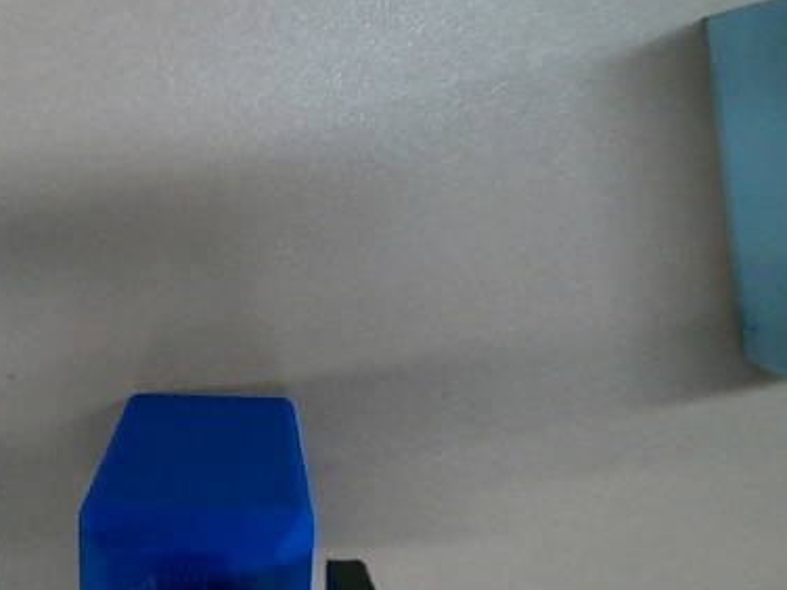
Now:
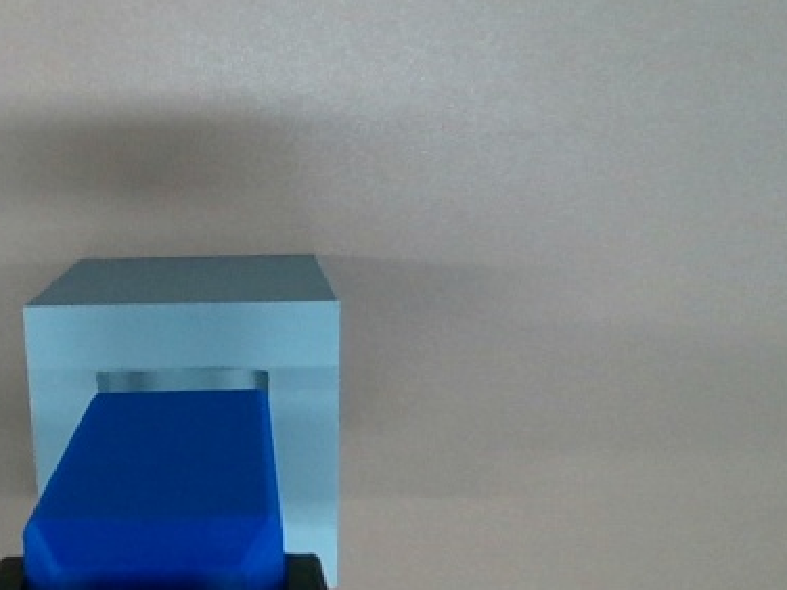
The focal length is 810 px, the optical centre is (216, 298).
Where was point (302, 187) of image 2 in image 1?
out of view
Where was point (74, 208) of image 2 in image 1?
out of view
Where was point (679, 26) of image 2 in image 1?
out of view
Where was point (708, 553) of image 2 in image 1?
out of view
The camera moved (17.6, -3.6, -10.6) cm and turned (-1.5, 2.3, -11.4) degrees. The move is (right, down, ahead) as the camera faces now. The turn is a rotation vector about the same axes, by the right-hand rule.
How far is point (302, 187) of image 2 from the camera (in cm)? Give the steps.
In image 1: out of view, so can't triangulate
Depth ≈ 30.2 cm
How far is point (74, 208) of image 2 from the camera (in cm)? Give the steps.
In image 1: out of view, so can't triangulate
Depth ≈ 30.6 cm
